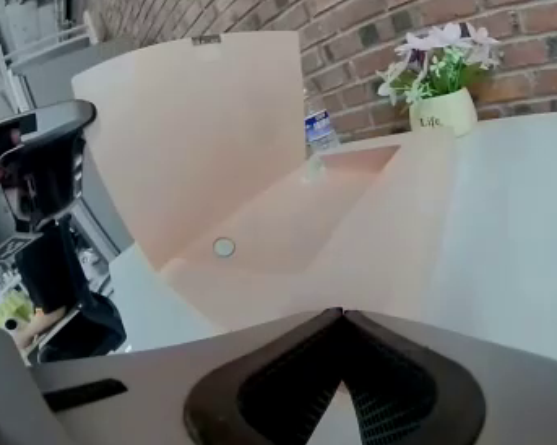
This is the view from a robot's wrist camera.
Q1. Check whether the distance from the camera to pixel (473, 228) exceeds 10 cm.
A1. Yep.

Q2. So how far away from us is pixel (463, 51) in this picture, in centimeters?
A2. Roughly 24.2 cm.

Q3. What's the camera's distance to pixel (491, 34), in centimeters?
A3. Roughly 24.4 cm.

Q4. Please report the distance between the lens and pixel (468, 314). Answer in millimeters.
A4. Roughly 133 mm.

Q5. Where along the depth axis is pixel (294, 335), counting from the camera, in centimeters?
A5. Roughly 9.1 cm.

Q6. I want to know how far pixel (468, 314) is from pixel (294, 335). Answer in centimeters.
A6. Roughly 13.1 cm.

